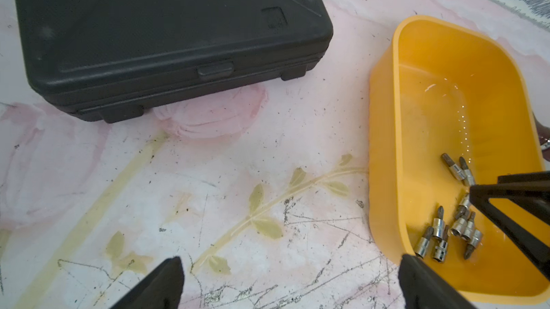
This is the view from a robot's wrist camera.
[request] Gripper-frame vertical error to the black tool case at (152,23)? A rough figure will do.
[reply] up by 8 centimetres
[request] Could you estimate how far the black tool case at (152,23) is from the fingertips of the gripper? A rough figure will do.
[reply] about 18 centimetres
